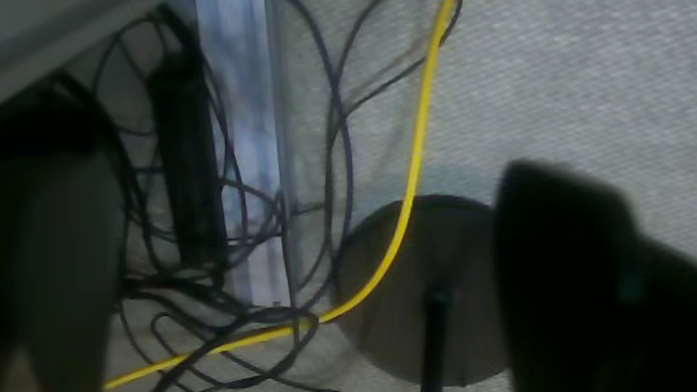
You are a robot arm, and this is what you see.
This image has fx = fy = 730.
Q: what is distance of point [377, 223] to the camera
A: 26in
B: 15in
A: A: 26in
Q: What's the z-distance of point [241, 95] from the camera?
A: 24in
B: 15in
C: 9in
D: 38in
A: A: 24in
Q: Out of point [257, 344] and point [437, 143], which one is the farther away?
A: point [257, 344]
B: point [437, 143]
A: A: point [257, 344]
